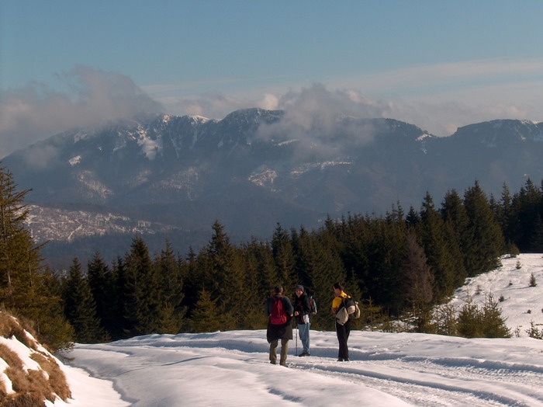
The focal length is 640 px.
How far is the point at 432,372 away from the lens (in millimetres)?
15008

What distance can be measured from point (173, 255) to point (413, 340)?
46235mm

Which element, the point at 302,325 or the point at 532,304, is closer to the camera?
the point at 302,325

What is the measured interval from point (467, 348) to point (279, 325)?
16.8 feet

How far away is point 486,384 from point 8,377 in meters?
9.39

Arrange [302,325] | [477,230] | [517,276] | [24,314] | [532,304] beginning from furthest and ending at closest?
[477,230] > [517,276] > [532,304] > [24,314] > [302,325]

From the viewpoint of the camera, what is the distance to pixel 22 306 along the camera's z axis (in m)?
27.9

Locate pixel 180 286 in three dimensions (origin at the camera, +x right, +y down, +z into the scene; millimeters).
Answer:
(-8464, 7671, 59812)

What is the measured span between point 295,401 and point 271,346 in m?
5.91

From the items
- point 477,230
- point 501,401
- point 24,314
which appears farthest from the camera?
point 477,230

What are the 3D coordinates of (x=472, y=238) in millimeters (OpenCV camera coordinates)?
(24088, 4240, 77375)

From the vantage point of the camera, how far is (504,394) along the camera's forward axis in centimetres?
1216

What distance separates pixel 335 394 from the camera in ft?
40.7

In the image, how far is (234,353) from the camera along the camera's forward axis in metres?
21.7

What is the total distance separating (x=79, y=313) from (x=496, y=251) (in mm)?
48876

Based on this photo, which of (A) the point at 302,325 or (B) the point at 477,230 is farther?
(B) the point at 477,230

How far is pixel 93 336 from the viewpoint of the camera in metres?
55.5

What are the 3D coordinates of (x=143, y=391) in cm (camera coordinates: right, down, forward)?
(-290, 426, 1464)

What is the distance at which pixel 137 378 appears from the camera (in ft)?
53.8

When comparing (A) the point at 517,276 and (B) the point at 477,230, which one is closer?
(A) the point at 517,276

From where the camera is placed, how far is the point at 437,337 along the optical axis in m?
20.8

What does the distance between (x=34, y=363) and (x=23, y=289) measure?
1595 centimetres

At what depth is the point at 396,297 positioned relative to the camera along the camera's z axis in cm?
6844
